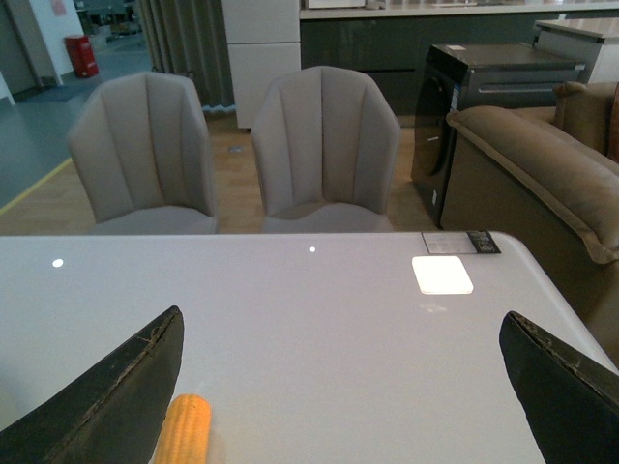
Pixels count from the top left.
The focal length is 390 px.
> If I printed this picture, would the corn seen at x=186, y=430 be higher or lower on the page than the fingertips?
Lower.
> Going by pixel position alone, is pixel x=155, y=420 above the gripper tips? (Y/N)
N.
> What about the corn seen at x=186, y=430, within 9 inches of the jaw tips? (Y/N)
N.
